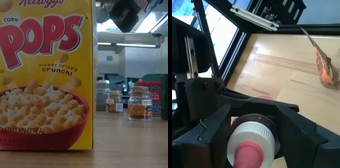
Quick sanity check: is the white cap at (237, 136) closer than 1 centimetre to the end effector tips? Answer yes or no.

no

